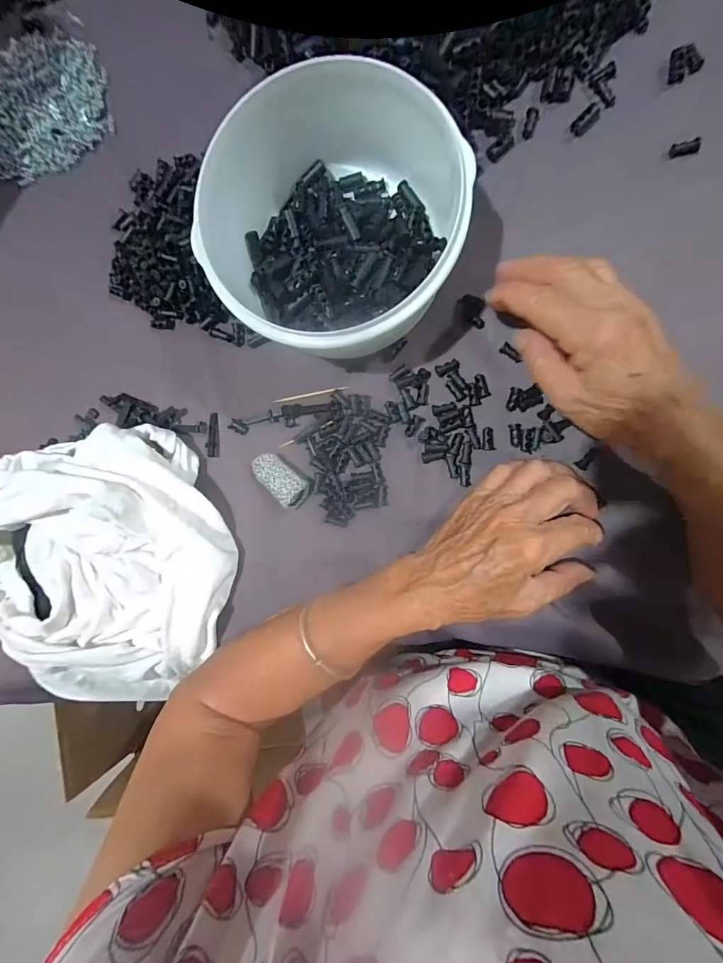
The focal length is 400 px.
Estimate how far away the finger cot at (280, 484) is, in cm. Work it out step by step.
Edge pixels: (257, 456), (303, 501)
Actual size ≈ 5.0 cm
Size in the image = sqrt((303 - 257)^2 + (501 - 456)^2) = 64 px
Distance = focal length * actual size / size in the image = 400 * 5.0 / 64 = 31.2 cm
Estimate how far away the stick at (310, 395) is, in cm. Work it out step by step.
Edge pixels: (274, 403), (348, 388)
Actual size ≈ 5.9 cm
Size in the image = sqrt((348 - 274)^2 + (403 - 388)^2) = 76 px
Distance = focal length * actual size / size in the image = 400 * 5.9 / 76 = 31.1 cm
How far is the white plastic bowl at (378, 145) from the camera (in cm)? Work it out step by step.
Edge pixels: (337, 56), (337, 360)
Actual size ≈ 20.2 cm
Size in the image = 360 - 56 = 304 px
Distance = focal length * actual size / size in the image = 400 * 20.2 / 304 = 26.6 cm
